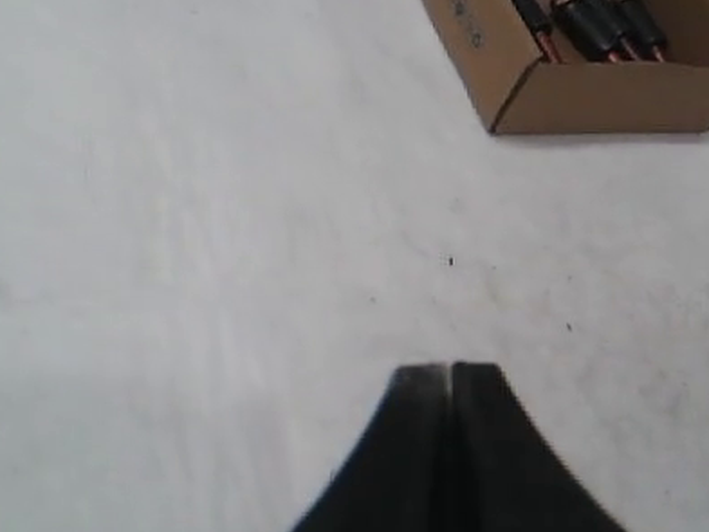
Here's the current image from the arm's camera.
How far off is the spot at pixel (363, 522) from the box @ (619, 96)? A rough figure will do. About 37 cm.
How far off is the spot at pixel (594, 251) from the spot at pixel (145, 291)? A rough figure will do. About 19 cm.
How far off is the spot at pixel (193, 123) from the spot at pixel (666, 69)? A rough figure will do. About 22 cm.
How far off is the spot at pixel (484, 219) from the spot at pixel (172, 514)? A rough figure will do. About 18 cm.
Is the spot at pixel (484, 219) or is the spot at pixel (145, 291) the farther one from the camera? The spot at pixel (484, 219).
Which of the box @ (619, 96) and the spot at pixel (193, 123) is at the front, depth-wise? The spot at pixel (193, 123).
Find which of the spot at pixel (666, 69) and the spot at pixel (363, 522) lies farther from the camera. The spot at pixel (666, 69).
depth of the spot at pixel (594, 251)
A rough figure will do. About 39 cm.
